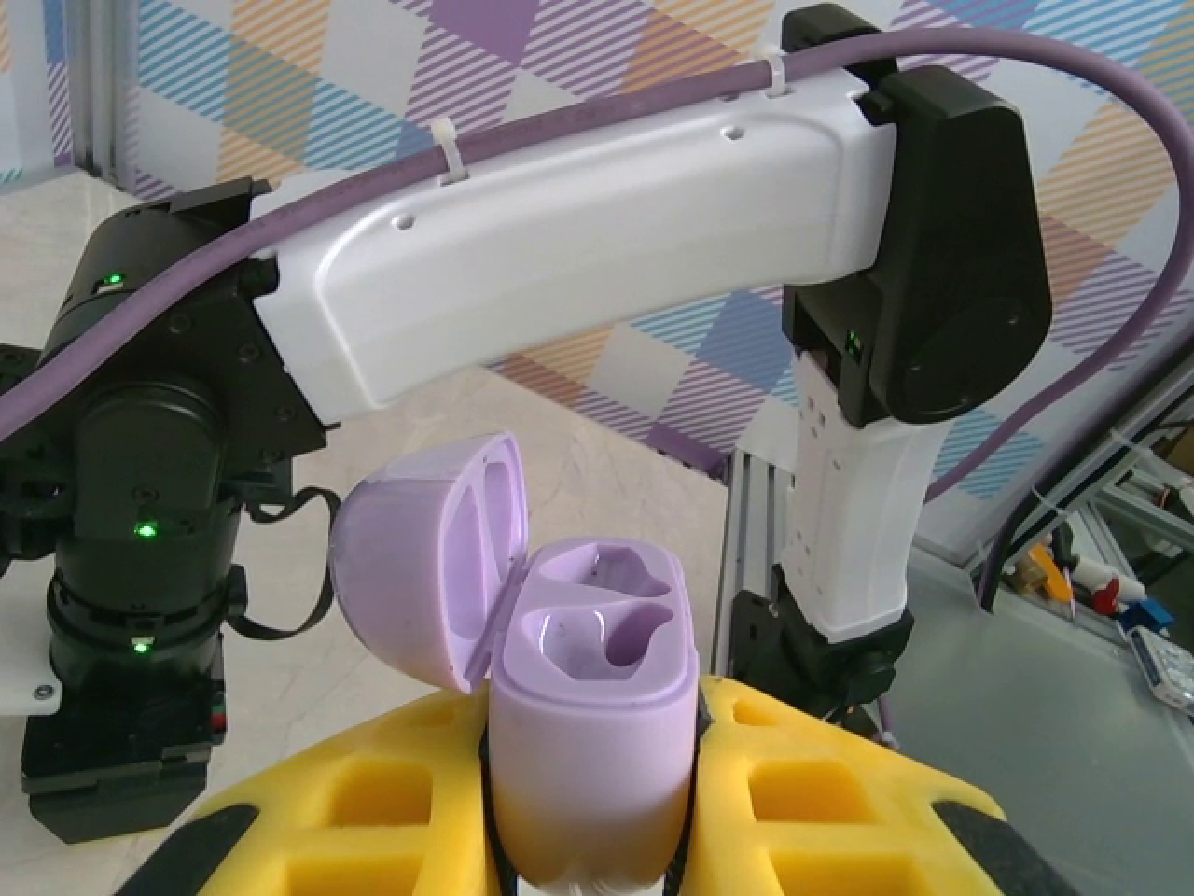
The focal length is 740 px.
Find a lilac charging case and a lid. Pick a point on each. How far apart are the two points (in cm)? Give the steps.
Lilac charging case: pixel (579, 630), depth ≈ 7.6 cm
Lid: pixel (430, 536), depth ≈ 6.9 cm
Gap across the image ≈ 1.7 cm
Depth gap = 7.6 - 6.9 = 0.7 cm
Distance = sqrt(gap across the image^2 + depth gap^2) = sqrt(1.7^2 + 0.7^2) = 1.8 cm
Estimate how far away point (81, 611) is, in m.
0.25
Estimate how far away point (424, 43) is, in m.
0.65
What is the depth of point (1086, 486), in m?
0.71
